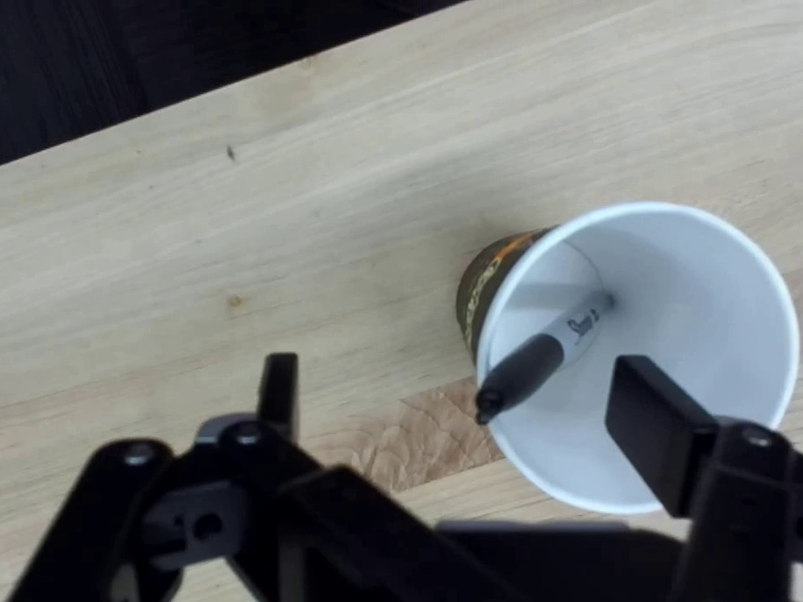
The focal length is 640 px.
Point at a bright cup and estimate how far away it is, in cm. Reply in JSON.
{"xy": [689, 306], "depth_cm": 20.6}
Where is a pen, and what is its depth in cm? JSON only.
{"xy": [536, 360], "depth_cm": 18.3}
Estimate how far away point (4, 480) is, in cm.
29.7
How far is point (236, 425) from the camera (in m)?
0.119
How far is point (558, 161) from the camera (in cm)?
27.4
